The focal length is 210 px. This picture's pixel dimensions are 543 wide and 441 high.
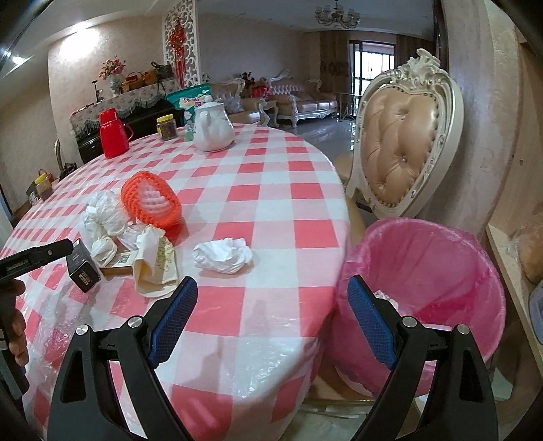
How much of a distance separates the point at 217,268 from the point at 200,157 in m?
0.44

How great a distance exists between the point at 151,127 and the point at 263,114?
1715 mm

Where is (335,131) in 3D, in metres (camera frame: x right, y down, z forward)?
(1.261, -1.894, 3.850)

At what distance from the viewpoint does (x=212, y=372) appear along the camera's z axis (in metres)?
0.14

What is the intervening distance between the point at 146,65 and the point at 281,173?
10.114 ft

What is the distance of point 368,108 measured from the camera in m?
0.64

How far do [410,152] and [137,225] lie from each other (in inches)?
23.44

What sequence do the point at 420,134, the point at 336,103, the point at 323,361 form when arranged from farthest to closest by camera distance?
the point at 336,103
the point at 420,134
the point at 323,361

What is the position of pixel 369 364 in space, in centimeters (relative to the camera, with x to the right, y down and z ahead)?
(9.1, 13.2, 14.9)

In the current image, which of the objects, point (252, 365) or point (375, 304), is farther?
point (252, 365)

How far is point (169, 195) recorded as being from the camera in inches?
9.96

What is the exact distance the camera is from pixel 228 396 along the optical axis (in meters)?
0.12

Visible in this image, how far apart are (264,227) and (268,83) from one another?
4.17 meters

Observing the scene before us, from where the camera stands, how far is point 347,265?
0.21 meters

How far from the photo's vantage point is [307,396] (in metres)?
0.26

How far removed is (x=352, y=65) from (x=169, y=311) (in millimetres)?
5917

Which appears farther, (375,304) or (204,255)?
(204,255)

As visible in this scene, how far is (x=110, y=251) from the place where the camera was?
0.21 m

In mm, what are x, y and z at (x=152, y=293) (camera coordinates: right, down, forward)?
(-137, 79, 199)

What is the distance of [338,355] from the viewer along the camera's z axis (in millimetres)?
193

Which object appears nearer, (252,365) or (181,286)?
(181,286)

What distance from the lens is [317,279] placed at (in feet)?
0.72

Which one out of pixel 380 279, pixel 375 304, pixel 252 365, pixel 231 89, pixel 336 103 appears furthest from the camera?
pixel 336 103
